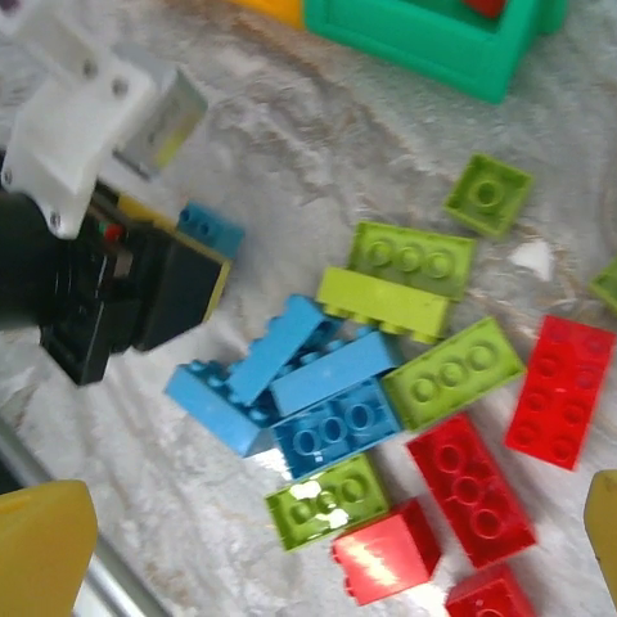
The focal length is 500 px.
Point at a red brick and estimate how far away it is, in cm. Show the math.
Location: (387, 550)
Opposite edges: (345, 578), (433, 533)
Apparent span = √((433 − 345)² + (578 − 533)²) = 99 px
True span ≈ 4.8 cm
Distance from the camera = focal length × true span ÷ apparent span = 500 × 4.8 ÷ 99 = 24.2 cm
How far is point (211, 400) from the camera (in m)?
0.272
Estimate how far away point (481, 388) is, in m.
0.245
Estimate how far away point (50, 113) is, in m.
0.189
